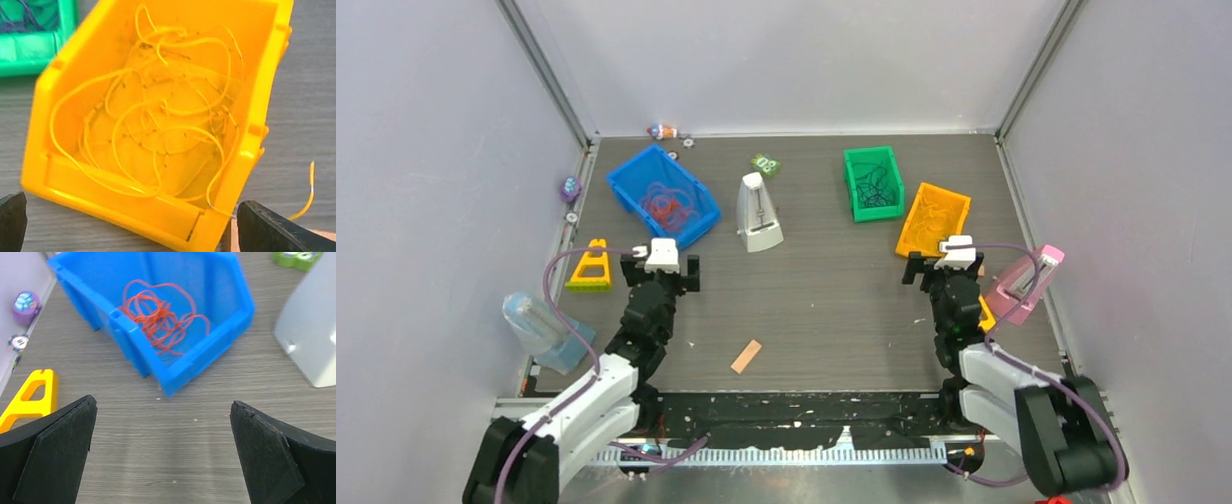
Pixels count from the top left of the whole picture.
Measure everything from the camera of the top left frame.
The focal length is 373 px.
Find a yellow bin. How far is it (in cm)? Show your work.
Location: (114, 193)
Endpoints: (40, 78), (269, 129)
Apparent size = √((269 - 40)² + (129 - 78)²) = 235 px
Physical size ≈ 12.5 cm
Depth = focal length × physical size / apparent size = 373 × 12.5 / 235 = 19.8 cm
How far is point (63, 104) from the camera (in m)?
0.22
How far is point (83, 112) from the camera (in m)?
0.25
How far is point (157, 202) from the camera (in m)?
0.20
